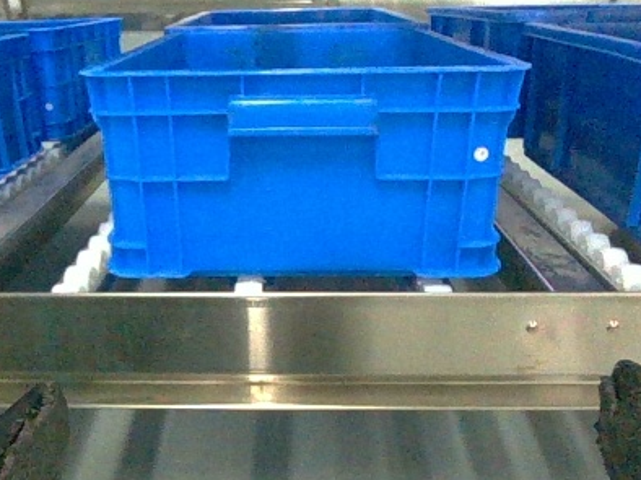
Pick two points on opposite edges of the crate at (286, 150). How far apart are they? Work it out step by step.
True size ≈ 28.9 cm
Endpoints: (106, 152), (502, 149)
Apparent size = √((502 - 106)² + (152 - 149)²) = 396 px
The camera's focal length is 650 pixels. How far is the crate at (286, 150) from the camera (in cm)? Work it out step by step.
Depth = focal length · true size / apparent size = 650 · 28.9 / 396 = 47.4 cm
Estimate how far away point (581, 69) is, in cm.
68.2
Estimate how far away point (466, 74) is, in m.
0.44
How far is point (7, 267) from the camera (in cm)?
56.0
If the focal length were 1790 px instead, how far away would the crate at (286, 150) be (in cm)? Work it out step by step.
Depth = focal length · true size / apparent size = 1790 · 28.9 / 396 = 130.6 cm
